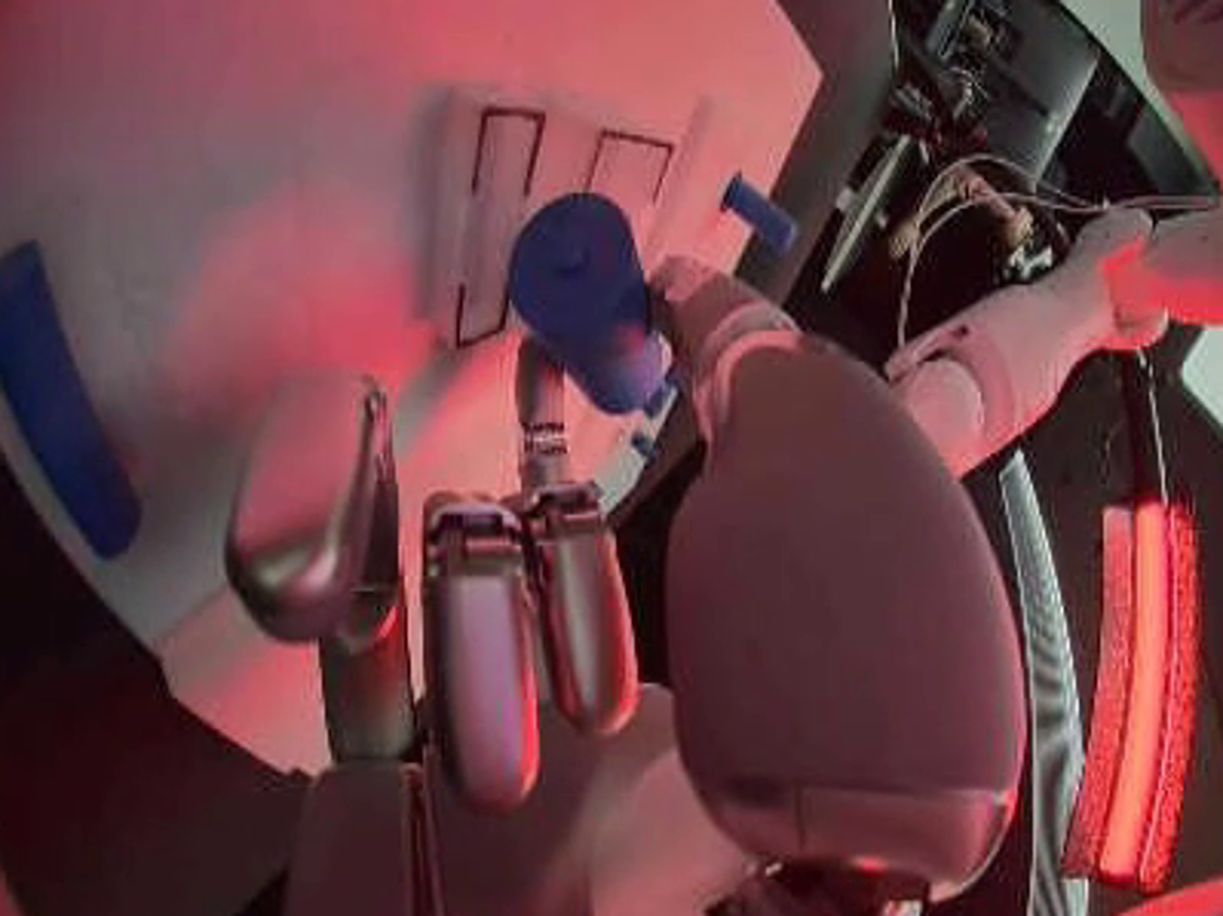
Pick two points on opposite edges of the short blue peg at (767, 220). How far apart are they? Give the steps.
Physical span ≈ 4.3 cm
Edge pixels: (728, 186), (792, 243)
Apparent span = sqrt((792 - 728)^2 + (243 - 186)^2) = 86 px
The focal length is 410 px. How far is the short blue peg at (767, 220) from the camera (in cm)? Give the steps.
Depth = focal length * physical span / apparent span = 410 * 4.3 / 86 = 20.5 cm
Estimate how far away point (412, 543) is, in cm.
15.5
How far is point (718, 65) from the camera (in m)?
0.14
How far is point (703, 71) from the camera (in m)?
0.14
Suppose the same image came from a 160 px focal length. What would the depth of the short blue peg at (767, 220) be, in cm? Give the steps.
Depth = focal length * physical span / apparent span = 160 * 4.3 / 86 = 8.0 cm
